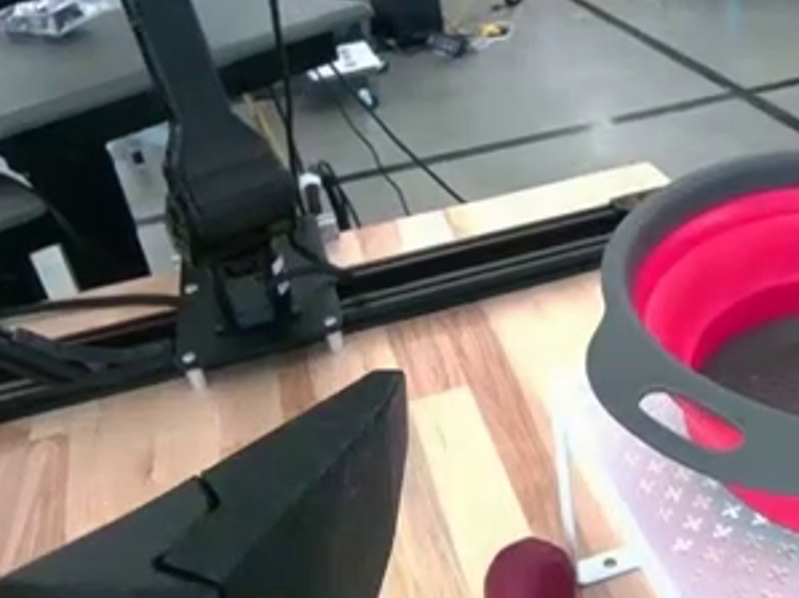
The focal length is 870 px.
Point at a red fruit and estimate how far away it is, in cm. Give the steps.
Position in the image: (527, 577)
Opposite edges: (485, 593), (575, 593)
Size in the image = 575 - 485 = 90 px
Physical size ≈ 4.5 cm
Depth = focal length · physical size / size in the image = 870 · 4.5 / 90 = 43.5 cm
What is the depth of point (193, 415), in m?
0.631
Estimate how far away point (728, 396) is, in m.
0.252
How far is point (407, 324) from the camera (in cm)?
70.7
